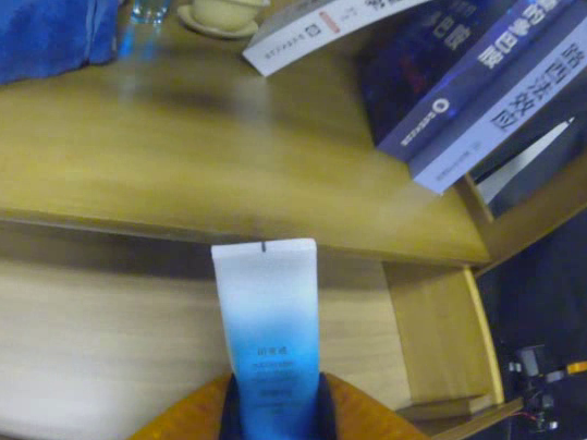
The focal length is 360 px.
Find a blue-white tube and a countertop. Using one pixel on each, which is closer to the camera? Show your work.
Blue-white tube: at (268, 353), depth ≈ 12.4 cm
Countertop: at (144, 146), depth ≈ 19.6 cm
Depths: 12.4 < 19.6
Closer to the camera: blue-white tube
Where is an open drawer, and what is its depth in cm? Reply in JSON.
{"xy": [13, 331], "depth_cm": 19.9}
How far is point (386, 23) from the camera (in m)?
0.355
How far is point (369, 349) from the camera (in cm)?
32.5
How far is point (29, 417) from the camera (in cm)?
17.4
